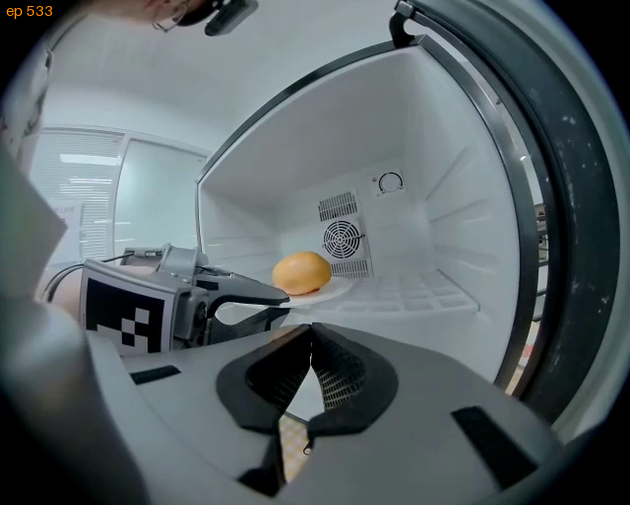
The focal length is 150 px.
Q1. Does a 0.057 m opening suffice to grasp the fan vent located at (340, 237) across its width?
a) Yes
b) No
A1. b

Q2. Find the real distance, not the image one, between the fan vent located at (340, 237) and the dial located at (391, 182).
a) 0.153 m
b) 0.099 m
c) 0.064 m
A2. a

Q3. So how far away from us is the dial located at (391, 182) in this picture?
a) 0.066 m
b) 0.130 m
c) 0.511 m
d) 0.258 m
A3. d

